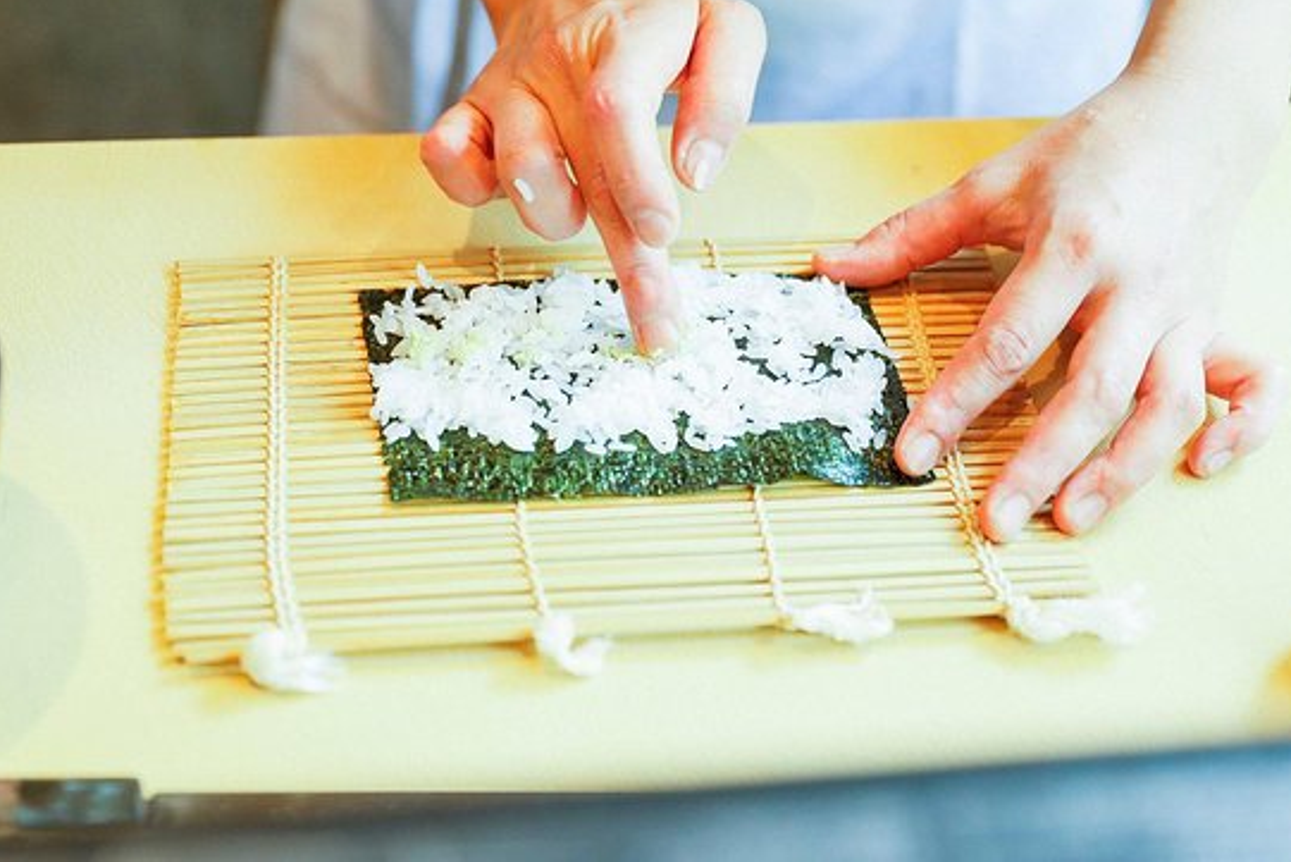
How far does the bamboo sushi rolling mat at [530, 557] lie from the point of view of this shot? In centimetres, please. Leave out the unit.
74.5
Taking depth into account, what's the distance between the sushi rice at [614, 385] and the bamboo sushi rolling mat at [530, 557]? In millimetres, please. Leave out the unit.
74
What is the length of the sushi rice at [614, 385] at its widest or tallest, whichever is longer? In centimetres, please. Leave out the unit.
16.1
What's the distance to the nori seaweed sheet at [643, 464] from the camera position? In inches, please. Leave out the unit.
30.4
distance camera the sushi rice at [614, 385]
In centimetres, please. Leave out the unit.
79.5
